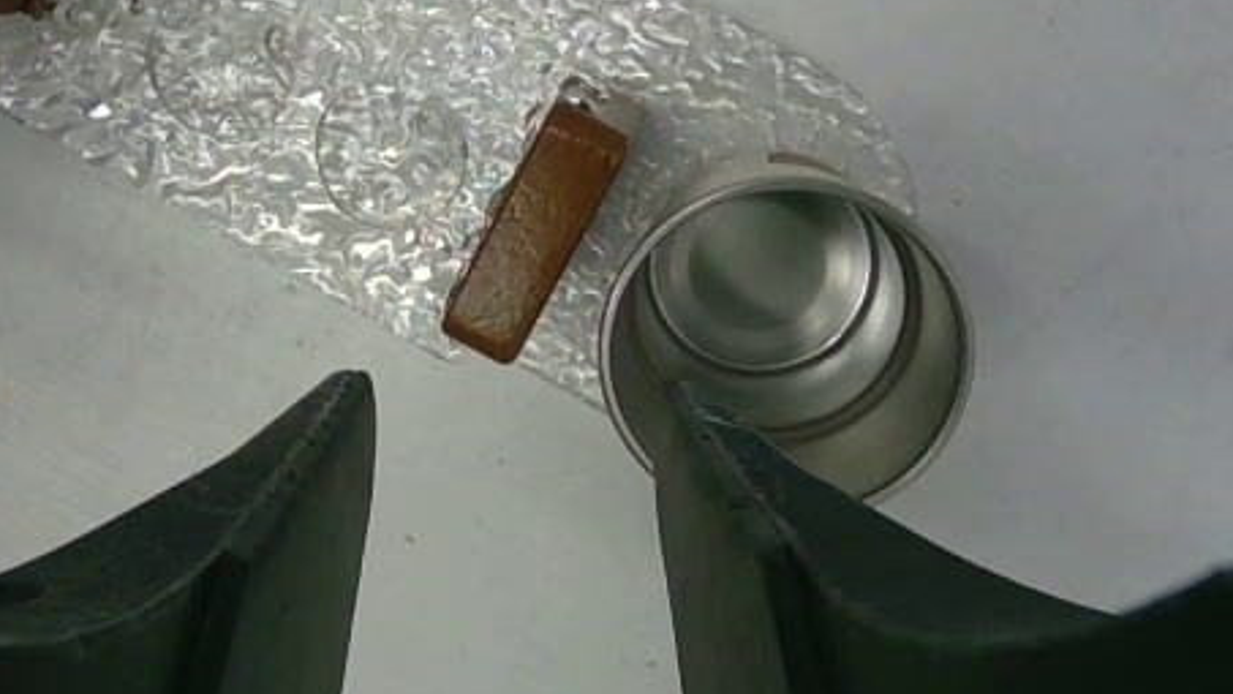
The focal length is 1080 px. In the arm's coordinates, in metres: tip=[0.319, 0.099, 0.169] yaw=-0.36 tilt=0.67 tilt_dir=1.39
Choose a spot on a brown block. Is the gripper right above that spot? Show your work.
Brown block: at (564, 178)
Where the gripper would land: (569, 273)
Error right in the image ≈ -0.001 m
Error up in the image ≈ 0.021 m
Image right, in the arm's axes = (cos(yaw), sin(yaw)) = (cos(-0.36), sin(-0.36)) = (0.936, -0.352)
Image up, in the arm's axes = (-sin(yaw), cos(yaw)) = (0.352, 0.936)
Move = error right × image right + error up × image up = -0.001 × (0.936, -0.352) + 0.021 × (0.352, 0.936) = (0.006, 0.020) m
New position = tip + move = (0.319, 0.099) + (0.006, 0.020) = (0.325, 0.119) m
Length of the move = √(0.006² + 0.020²) = 0.021 m
Lined up (within 0.02 m)? 0.021 ≥ 0.02, so no
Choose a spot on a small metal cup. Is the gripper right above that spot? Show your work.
Small metal cup: at (787, 292)
Where the gripper would land: (569, 273)
Error right in the image ≈ 0.056 m
Error up in the image ≈ -0.020 m
Image right, in the arm's axes = (cos(yaw), sin(yaw)) = (cos(-0.36), sin(-0.36)) = (0.936, -0.352)
Image up, in the arm's axes = (-sin(yaw), cos(yaw)) = (0.352, 0.936)
Move = error right × image right + error up × image up = 0.056 × (0.936, -0.352) + (-0.020) × (0.352, 0.936) = (0.045, -0.038) m
New position = tip + move = (0.319, 0.099) + (0.045, -0.038) = (0.364, 0.061) m
Length of the move = √(0.045² + (-0.038)²) = 0.059 m
Lined up (within 0.02 m)? 0.059 ≥ 0.02, so no
